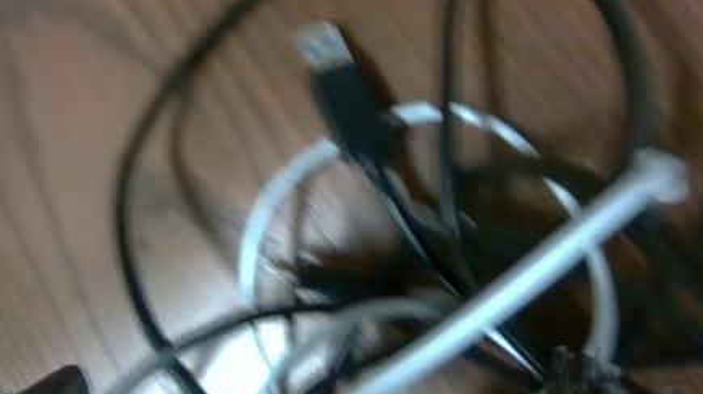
1. Say the depth of the surface at (235, 388). (Unit: centimeters)
16.4 cm
2. From this vantage point, how far off is the surface at (485, 226) (centimeters)?
14.7 cm
3. At what distance from the camera does the surface at (288, 302) appear (centimeters)?
16.0 cm
4. Quick one: depth of the surface at (81, 18) (centimeters)?
17.3 cm
5. How far away from the viewer does the surface at (273, 281) sit (centimeters)?
16.1 cm
